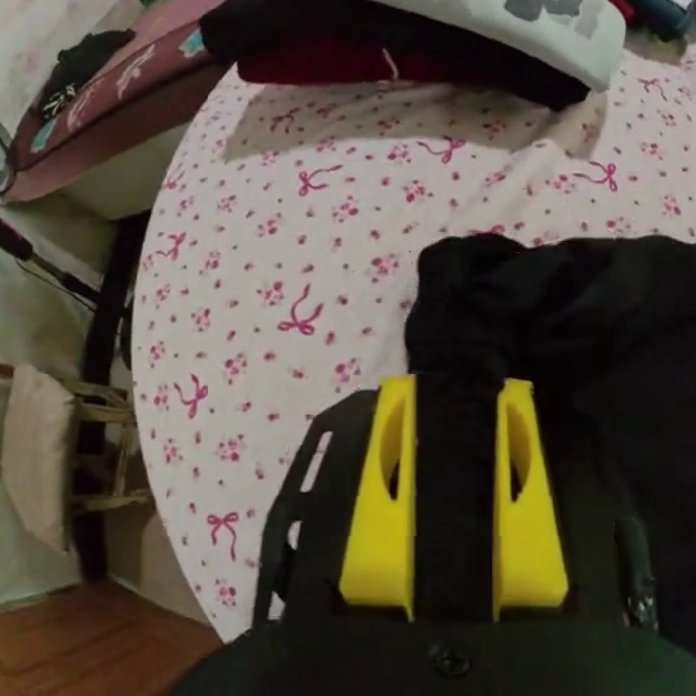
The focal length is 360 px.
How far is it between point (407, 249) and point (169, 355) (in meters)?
0.178

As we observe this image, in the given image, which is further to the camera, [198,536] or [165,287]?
[165,287]

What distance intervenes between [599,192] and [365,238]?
0.489 ft

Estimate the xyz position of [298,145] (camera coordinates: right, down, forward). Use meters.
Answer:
(-0.046, -0.154, 0.257)

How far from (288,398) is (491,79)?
0.239 metres

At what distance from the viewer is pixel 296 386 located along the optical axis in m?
0.205

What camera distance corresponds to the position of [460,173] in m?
0.205

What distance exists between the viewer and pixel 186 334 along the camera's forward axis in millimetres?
245

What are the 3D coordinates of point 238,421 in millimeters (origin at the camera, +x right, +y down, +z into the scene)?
(-67, 42, 213)

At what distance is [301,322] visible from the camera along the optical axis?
0.213m

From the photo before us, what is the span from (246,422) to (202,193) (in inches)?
7.63

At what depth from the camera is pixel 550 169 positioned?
0.186 m

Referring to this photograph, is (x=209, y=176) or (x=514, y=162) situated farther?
(x=209, y=176)

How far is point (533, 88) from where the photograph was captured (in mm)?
173

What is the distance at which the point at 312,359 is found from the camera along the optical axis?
20.5 cm

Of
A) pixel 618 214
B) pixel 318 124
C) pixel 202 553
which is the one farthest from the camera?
pixel 318 124

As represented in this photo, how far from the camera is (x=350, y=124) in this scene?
0.809 ft

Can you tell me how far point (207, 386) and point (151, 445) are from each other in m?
0.067

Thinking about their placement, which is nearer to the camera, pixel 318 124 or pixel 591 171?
pixel 591 171

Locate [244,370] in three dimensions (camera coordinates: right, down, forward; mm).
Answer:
(-64, 13, 220)

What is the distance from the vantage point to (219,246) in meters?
0.254

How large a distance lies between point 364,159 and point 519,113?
0.115 meters

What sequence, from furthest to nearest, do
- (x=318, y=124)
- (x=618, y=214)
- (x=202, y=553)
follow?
(x=318, y=124)
(x=202, y=553)
(x=618, y=214)
